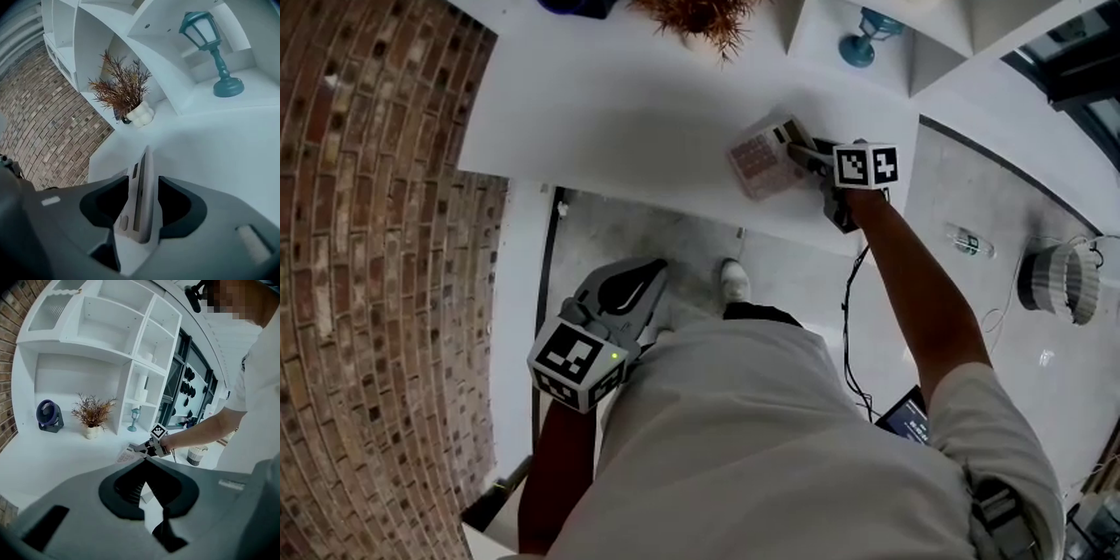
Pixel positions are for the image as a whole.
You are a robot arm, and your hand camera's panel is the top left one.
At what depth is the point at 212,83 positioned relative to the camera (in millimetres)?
180

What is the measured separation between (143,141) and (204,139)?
0.158 meters

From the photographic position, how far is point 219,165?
6.9 centimetres

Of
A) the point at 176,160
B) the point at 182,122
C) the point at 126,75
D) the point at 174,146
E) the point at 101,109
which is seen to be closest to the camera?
the point at 176,160

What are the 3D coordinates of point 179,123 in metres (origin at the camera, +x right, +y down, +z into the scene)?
(0.092, -0.038, 0.181)

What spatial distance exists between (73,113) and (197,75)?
39.71 inches

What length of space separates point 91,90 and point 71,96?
257 mm

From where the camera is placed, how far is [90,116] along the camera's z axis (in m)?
0.786

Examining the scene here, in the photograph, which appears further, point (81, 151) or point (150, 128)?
point (81, 151)

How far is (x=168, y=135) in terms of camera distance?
178 millimetres

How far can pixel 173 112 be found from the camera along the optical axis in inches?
9.48

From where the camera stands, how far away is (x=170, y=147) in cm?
14.9

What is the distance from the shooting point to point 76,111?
2.330ft

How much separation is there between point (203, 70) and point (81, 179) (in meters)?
1.245

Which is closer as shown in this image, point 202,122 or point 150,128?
point 202,122

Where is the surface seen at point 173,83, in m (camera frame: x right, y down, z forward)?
(0.087, -0.151, 0.184)

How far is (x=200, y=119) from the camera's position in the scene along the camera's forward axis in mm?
136

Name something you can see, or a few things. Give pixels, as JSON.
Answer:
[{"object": "calculator", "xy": [143, 164]}]
